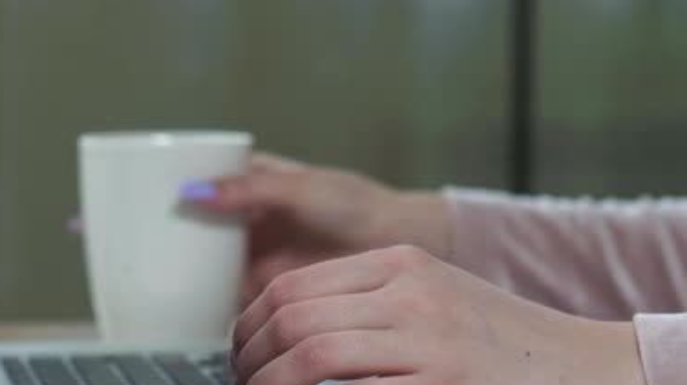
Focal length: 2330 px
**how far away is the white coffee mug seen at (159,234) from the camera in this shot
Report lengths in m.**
1.106 m

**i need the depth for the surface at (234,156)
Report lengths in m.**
1.110 m

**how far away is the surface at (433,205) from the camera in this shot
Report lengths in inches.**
48.2 in

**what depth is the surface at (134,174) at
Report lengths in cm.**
109.7 cm

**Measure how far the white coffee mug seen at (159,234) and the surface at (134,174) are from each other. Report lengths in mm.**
32 mm

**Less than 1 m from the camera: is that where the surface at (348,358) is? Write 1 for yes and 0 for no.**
1

